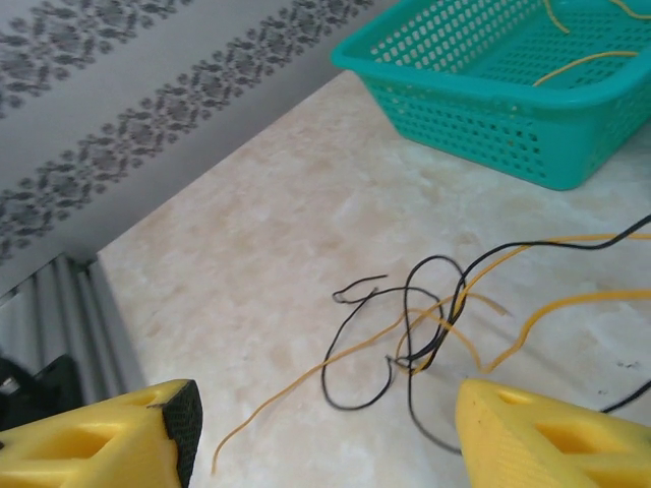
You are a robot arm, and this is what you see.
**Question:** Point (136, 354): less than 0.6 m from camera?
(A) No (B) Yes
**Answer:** (B) Yes

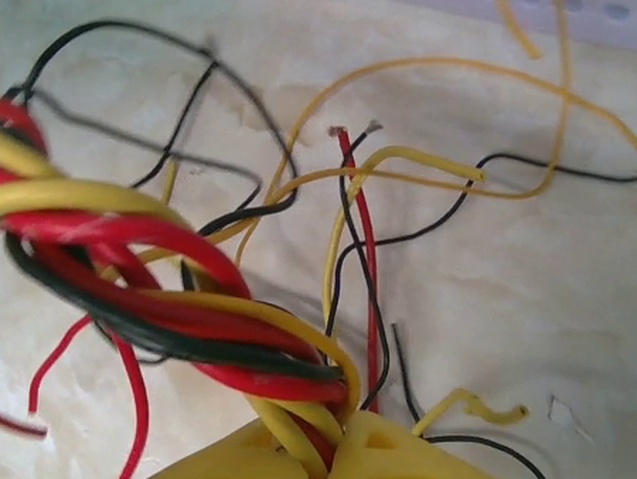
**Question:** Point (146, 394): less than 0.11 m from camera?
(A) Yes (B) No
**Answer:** (B) No

